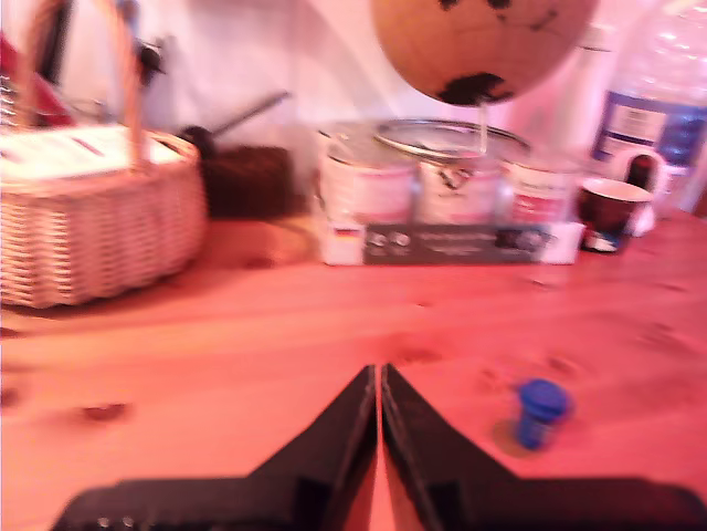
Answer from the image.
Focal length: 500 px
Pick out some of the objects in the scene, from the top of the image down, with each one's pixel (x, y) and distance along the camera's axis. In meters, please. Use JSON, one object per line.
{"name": "brown globe", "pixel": [466, 52], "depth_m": 0.512}
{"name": "large plastic water bottle", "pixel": [656, 99], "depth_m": 0.694}
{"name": "white can", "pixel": [365, 180], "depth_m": 0.524}
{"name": "white can", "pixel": [542, 187], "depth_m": 0.565}
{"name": "white can", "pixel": [460, 191], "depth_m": 0.551}
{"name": "dark red cup", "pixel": [607, 207], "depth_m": 0.621}
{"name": "wicker basket", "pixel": [71, 240], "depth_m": 0.414}
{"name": "small blue object", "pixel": [545, 403], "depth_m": 0.331}

